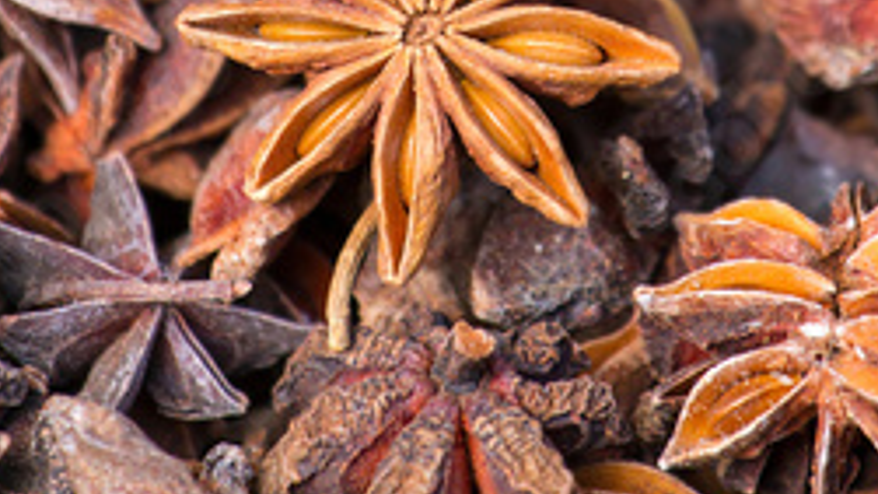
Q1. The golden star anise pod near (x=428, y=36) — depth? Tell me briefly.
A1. Approximately 5.9 inches.

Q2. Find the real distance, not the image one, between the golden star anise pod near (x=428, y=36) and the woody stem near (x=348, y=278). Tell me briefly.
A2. Best guess: 0.6 inches.

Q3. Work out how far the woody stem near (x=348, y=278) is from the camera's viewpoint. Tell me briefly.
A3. Approximately 5.8 inches.

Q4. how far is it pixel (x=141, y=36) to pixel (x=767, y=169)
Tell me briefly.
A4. Roughly 1.6 inches in a straight line.

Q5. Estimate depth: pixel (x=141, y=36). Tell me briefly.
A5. Roughly 6.1 inches.

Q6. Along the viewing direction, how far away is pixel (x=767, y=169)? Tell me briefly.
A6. Around 6.4 inches.

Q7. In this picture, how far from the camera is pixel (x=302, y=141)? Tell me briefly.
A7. 5.9 inches or so.

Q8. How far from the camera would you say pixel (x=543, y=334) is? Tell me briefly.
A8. Estimated at 5.8 inches.

